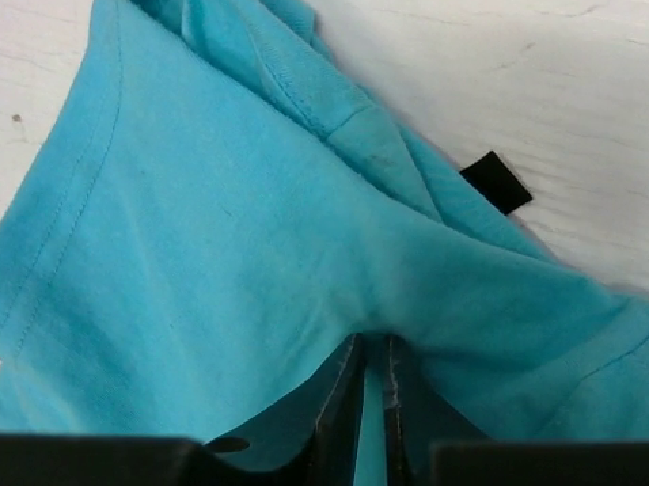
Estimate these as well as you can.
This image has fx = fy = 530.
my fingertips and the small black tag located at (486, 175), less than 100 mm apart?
Yes.
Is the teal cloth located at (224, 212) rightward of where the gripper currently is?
No.
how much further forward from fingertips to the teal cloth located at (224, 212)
About 0.034 m.
